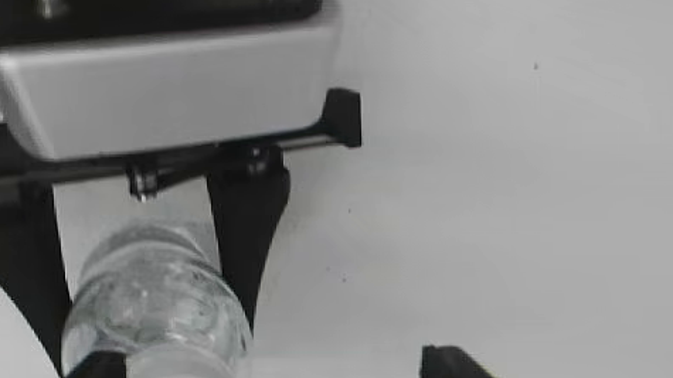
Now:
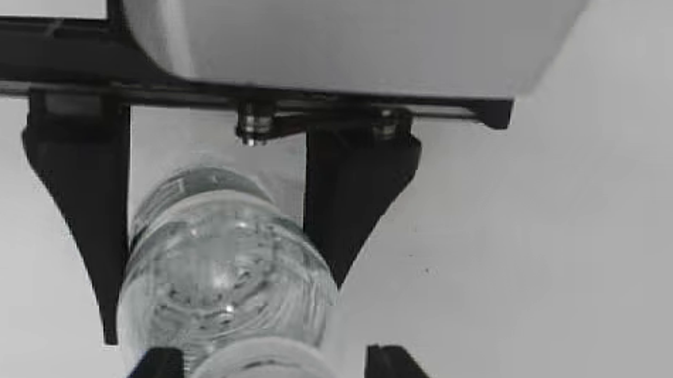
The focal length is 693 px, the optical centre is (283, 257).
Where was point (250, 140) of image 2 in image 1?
[142, 197]
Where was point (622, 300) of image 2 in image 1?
[520, 265]
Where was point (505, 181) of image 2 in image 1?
[393, 184]
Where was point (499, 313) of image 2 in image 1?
[416, 298]
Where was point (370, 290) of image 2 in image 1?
[299, 301]
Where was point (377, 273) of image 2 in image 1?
[302, 285]
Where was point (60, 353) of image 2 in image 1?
out of view
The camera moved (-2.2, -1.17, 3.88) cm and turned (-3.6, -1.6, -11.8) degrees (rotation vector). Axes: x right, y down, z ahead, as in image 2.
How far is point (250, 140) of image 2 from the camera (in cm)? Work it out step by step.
In image 1: (142, 197)
Lens distortion: small
Without the rotation = (142, 197) rotated by (3.6, 1.6, 11.8) degrees = (181, 128)
Shift in x = 181 - 250 = -69 px
Pixels from centre = 181 - 283 = -102 px
Depth = (focal length * move right - pixels from centre * move ahead) / shift = (693 * (-2.2) - (-102) * 3.88) / (-69) = (-1524.6 - (-395.76)) / (-69) = -1128.84 / (-69) = 16.4 cm
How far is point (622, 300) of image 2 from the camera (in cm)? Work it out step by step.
In image 1: (520, 265)
Lens distortion: small
Without the rotation = (520, 265) rotated by (3.6, 1.6, 11.8) degrees = (539, 272)
Shift in x = 539 - 622 = -83 px
Pixels from centre = 539 - 283 = 256 px
Depth = (focal length * move right - pixels from centre * move ahead) / shift = (693 * (-2.2) - 256 * 3.88) / (-83) = (-1524.6 - 993.28) / (-83) = -2517.88 / (-83) = 30.3 cm
